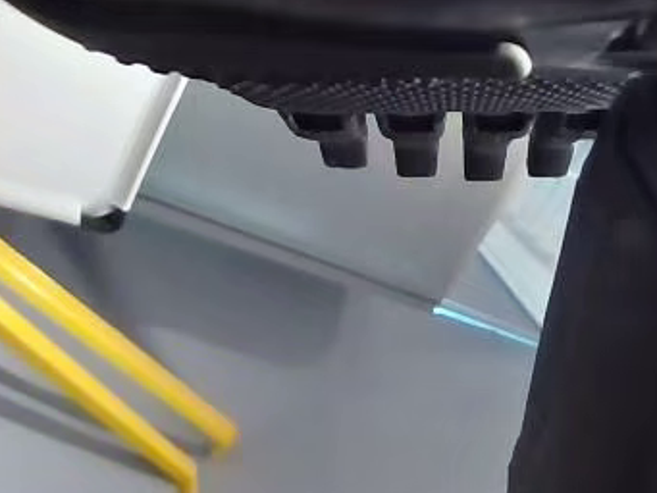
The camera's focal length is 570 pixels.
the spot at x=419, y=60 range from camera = 60 millimeters.
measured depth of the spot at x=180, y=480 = 1133 millimeters.
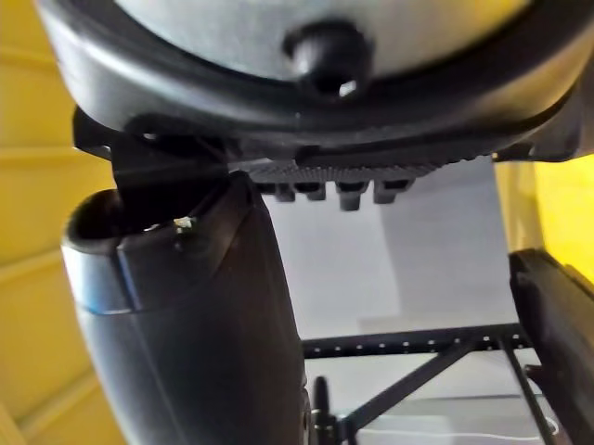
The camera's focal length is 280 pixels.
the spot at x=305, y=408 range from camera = 94 millimeters.
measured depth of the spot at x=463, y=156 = 69 millimeters.
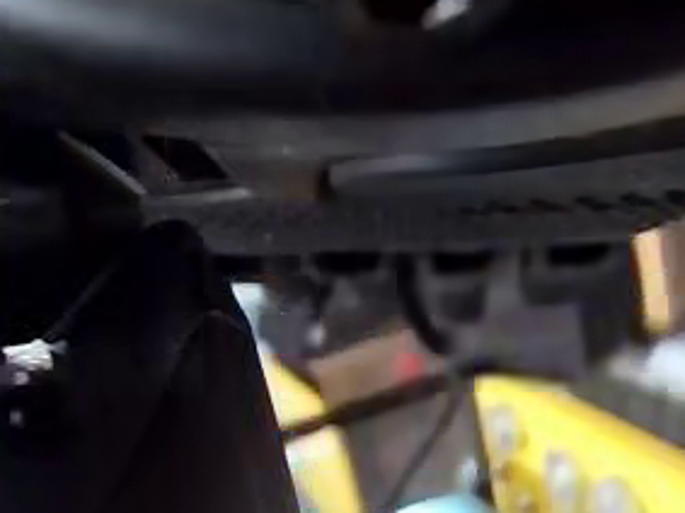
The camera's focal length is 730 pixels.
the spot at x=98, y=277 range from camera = 64 millimeters.
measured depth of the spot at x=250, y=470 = 66 millimeters.
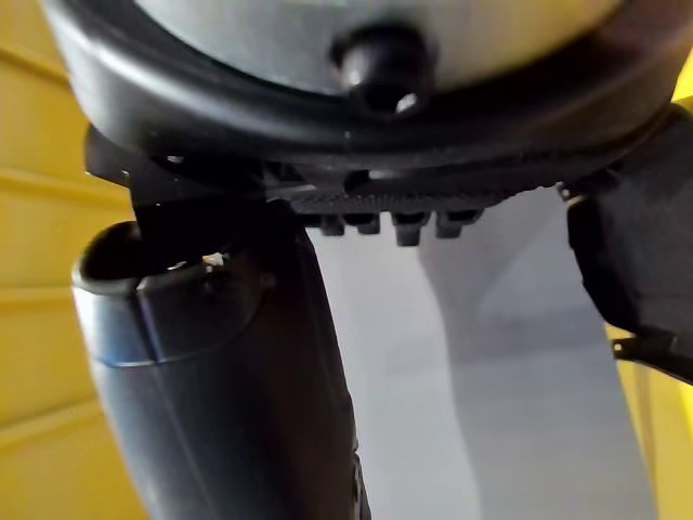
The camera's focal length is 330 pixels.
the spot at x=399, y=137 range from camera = 46 millimeters.
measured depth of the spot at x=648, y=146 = 102 millimeters.
